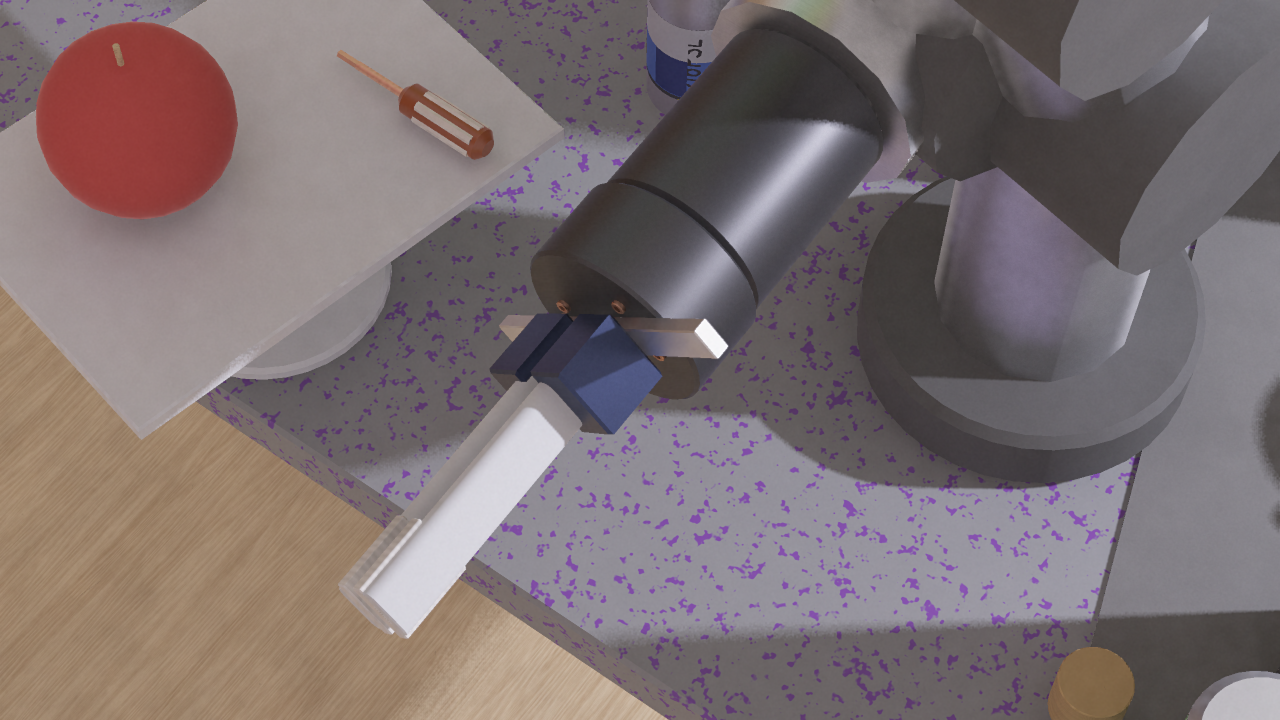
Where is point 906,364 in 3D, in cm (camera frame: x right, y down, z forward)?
(10.6, 0.2, 93.8)

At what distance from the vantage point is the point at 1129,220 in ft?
2.541

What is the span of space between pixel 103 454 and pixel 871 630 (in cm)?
118.0

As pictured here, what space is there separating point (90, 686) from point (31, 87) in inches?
35.61

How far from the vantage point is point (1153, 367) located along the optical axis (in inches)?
36.92

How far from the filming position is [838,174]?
30.08 inches

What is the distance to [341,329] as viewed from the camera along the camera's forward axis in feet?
3.209

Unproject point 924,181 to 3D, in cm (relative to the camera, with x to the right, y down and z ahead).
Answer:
(12.5, -7.8, 102.9)

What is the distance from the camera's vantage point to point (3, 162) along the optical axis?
0.924 meters

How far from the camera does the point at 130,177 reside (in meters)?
0.863

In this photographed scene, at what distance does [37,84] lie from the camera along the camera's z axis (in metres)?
1.054

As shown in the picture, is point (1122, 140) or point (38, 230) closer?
point (1122, 140)

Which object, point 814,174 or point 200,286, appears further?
point 200,286

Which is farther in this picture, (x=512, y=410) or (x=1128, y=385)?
(x=1128, y=385)

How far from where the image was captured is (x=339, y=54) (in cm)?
94.2

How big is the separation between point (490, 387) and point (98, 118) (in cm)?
20.5

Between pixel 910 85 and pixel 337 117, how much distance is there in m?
0.270
